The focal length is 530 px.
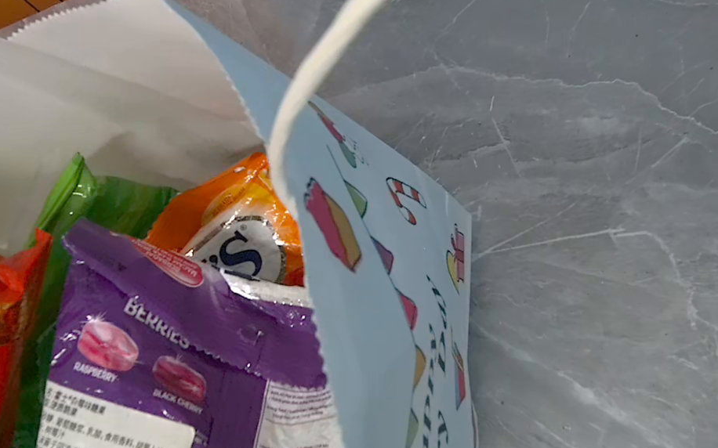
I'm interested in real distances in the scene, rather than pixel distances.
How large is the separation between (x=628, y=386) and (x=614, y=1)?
0.866 ft

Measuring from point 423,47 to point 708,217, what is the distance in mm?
242

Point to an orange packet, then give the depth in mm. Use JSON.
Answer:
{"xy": [235, 217], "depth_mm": 209}

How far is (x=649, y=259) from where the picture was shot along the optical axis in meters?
0.33

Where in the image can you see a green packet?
(88,209)

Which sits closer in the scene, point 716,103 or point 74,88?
point 74,88

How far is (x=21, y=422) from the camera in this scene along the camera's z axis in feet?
0.55

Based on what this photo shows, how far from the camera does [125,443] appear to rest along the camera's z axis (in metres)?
0.15

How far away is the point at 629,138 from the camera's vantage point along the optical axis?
36.0 cm

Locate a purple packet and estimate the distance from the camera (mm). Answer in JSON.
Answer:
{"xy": [155, 420], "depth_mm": 155}

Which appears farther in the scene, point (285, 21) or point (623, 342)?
point (285, 21)

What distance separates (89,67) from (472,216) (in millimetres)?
271

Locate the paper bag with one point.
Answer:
(390, 266)

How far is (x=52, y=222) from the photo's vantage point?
0.673ft

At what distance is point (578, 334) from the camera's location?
335 mm

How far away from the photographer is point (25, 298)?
161 millimetres

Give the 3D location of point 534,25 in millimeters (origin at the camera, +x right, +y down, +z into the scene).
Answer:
(139, -148, 411)

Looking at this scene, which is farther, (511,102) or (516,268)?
(511,102)

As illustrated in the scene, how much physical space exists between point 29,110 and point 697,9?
41.8 centimetres

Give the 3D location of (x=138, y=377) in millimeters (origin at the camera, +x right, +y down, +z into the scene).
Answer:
(-64, 41, 157)

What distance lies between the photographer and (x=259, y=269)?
0.20 meters
